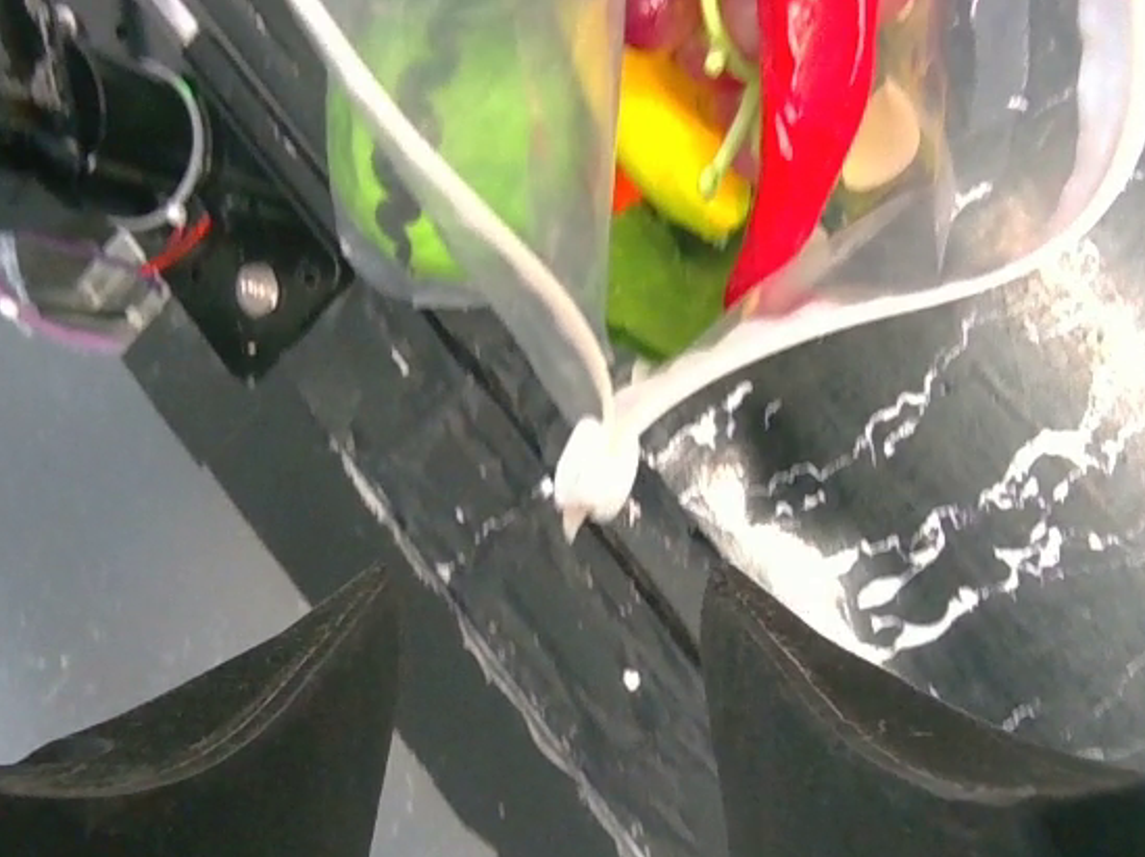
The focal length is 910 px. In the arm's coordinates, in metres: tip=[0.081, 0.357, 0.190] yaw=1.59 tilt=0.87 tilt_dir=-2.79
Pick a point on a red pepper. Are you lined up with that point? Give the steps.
Red pepper: at (814, 23)
Spot straight below the gripper: (732, 492)
Gap right in the image ≈ 0.039 m
Gap up in the image ≈ 0.095 m
Image right, in the arm's axes = (cos(yaw), sin(yaw)) = (cos(1.59), sin(1.59)) = (-0.019, 1.000)
Image up, in the arm's axes = (-sin(yaw), cos(yaw)) = (-1.000, -0.019)
Move = gap right × image right + gap up × image up = 0.039 × (-0.019, 1.000) + 0.095 × (-1.000, -0.019) = (-0.096, 0.037) m
Goal = tip + move = (0.081, 0.357) + (-0.096, 0.037) = (-0.015, 0.394) m
Length of the move = √((-0.096)² + 0.037²) = 0.103 m
Lined up (within 0.02 m)? 0.103 ≥ 0.02, so no
